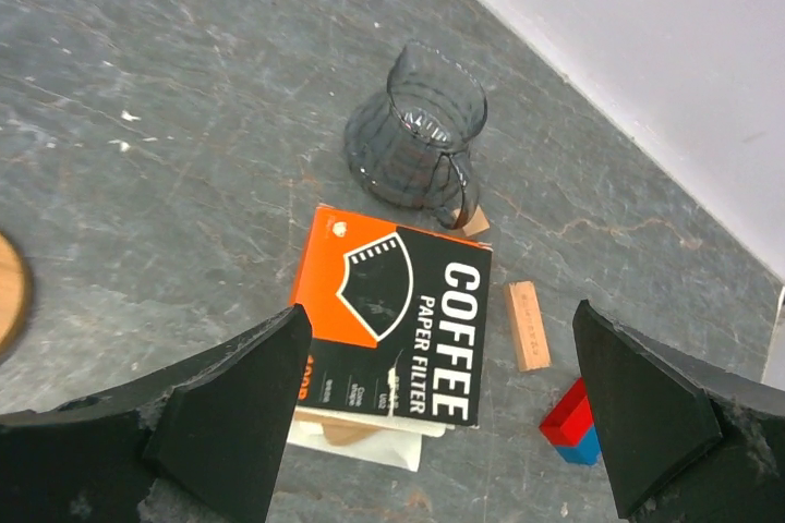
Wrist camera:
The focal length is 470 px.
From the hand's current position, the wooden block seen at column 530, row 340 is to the right.
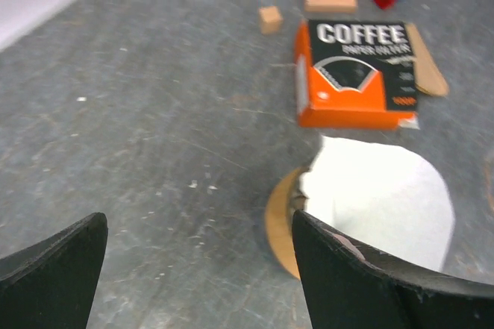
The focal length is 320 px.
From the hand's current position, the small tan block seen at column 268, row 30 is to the right.
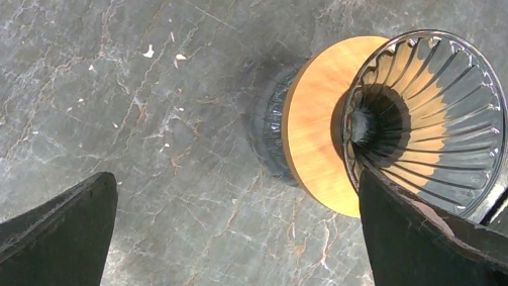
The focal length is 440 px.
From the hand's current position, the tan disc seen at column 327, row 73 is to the right.
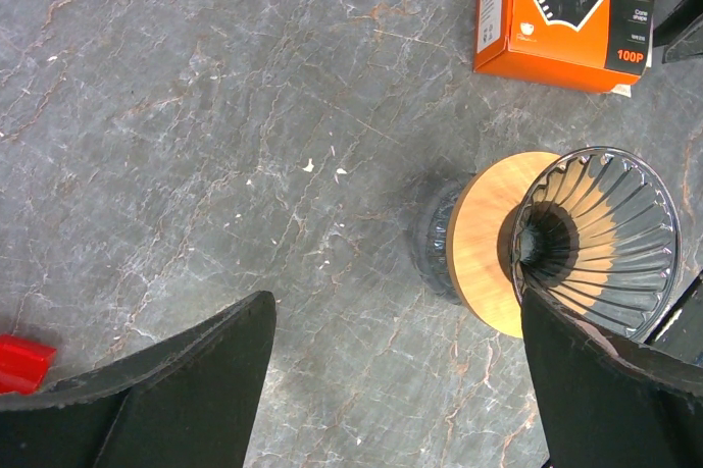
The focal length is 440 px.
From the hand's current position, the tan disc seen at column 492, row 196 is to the right.
